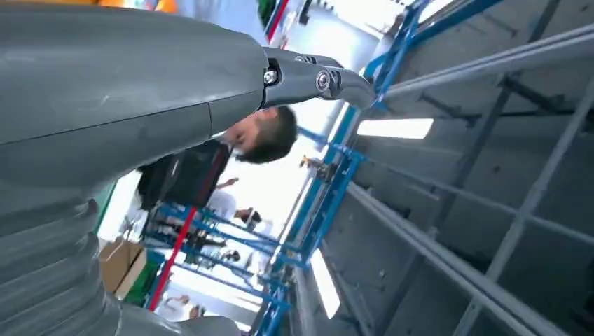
(1) Report the depth value at the spot at pixel x=213, y=208. Use meters. Leave out the unit.
Solution: 2.85
